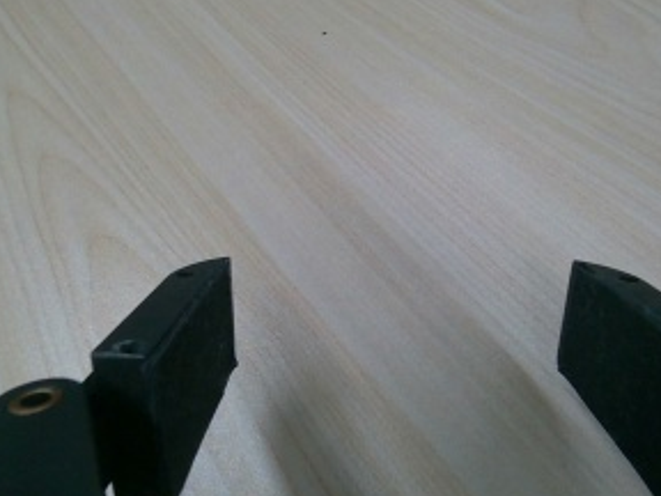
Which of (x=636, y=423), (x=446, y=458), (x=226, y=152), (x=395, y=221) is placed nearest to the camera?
(x=636, y=423)

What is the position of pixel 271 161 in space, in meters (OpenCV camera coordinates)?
(-0.018, -0.026, 0.154)

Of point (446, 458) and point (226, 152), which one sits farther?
point (226, 152)

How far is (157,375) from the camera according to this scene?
64mm

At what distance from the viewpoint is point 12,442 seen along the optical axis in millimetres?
54

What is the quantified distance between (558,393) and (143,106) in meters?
0.156

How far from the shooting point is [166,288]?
82mm

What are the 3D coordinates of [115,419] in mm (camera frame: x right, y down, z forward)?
(-27, 22, 64)

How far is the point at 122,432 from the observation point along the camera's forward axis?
0.065 m

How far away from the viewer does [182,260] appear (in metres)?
0.140

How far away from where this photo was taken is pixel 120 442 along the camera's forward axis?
0.065m

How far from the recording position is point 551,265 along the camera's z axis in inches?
4.90

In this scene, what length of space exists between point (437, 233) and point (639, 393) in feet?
0.225

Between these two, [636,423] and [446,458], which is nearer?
[636,423]

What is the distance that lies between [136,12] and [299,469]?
0.613 ft

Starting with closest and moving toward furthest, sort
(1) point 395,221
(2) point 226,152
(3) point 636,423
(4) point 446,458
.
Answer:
(3) point 636,423 < (4) point 446,458 < (1) point 395,221 < (2) point 226,152

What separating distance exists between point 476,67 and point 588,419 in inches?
4.45

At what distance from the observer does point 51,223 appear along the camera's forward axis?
15.3 centimetres

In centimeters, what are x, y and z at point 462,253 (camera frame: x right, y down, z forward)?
(3.5, 0.2, 13.0)

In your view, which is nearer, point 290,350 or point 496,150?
point 290,350

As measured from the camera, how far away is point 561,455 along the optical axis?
102 mm

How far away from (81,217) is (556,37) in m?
0.164
